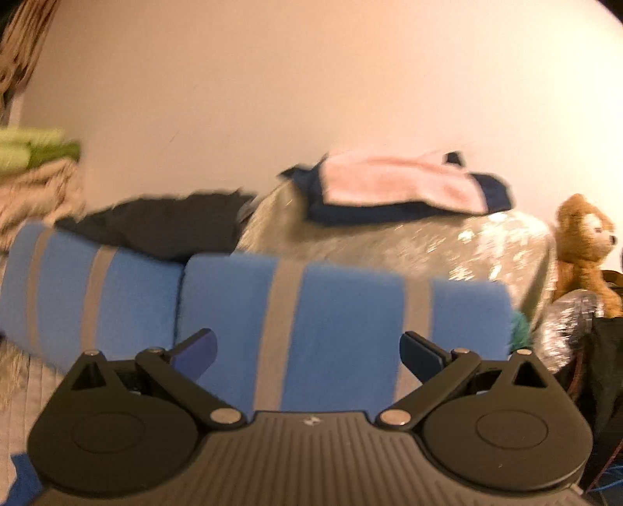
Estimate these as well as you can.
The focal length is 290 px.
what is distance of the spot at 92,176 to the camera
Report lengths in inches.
About 30 in from the camera.
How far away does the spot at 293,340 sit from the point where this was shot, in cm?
The camera is 42 cm from the spot at 293,340.
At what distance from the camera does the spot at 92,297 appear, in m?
I'd estimate 0.44 m.
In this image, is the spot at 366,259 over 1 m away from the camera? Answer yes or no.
no
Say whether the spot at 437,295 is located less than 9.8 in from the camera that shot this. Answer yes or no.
no
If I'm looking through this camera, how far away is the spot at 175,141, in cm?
71 cm, roughly.
